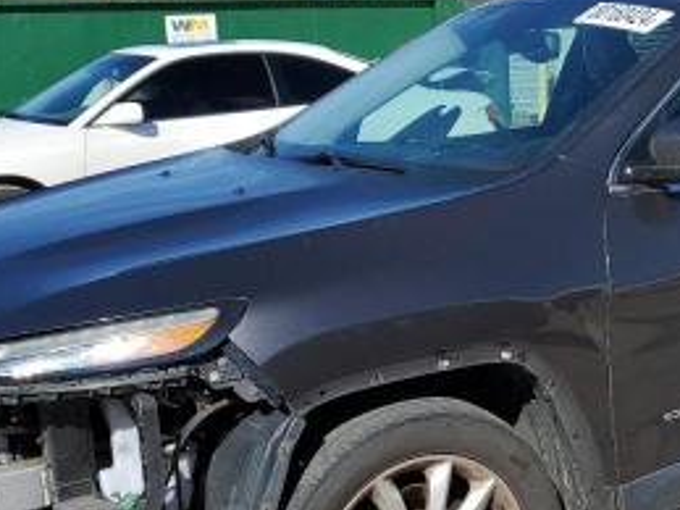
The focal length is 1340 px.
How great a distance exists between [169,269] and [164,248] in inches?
4.6

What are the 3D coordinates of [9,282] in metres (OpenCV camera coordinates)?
(-0.75, 0.07, 3.20)

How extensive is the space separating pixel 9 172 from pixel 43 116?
826mm

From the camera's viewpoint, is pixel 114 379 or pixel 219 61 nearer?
pixel 114 379

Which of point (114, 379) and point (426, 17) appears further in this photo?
point (426, 17)

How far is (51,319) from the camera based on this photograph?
3045mm

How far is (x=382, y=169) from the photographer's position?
3.69 meters

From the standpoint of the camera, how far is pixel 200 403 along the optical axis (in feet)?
10.4

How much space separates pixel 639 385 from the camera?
3359 mm

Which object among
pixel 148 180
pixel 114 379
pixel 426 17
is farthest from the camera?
pixel 426 17

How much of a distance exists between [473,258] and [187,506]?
0.88 m

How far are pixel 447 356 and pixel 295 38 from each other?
11946 millimetres

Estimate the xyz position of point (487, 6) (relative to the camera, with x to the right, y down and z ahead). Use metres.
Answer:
(0.50, -0.84, 4.58)

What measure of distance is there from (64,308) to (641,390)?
4.66 feet

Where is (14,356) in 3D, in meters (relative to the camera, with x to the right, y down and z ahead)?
(-0.70, 0.22, 3.05)

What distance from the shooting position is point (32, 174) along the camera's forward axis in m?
9.12

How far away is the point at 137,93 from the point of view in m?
9.63

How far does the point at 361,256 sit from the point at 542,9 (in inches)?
58.0

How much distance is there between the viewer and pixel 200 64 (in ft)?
32.3

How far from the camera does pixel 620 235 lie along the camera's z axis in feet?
10.9

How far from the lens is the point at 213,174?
13.1 feet

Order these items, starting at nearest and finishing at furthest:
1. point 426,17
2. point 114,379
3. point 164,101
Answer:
1. point 114,379
2. point 164,101
3. point 426,17
